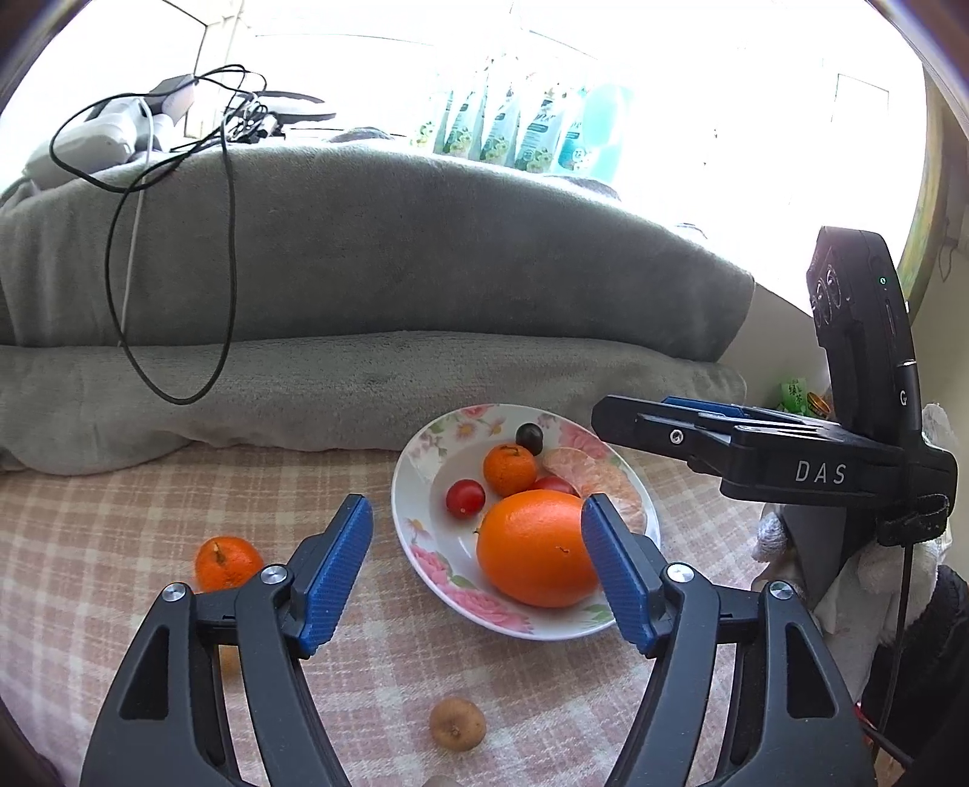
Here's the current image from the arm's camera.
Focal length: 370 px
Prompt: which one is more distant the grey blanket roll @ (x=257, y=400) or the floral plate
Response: floral plate

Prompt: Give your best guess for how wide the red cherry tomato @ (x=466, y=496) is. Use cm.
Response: 2.5

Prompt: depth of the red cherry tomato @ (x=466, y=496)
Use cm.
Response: 22.7

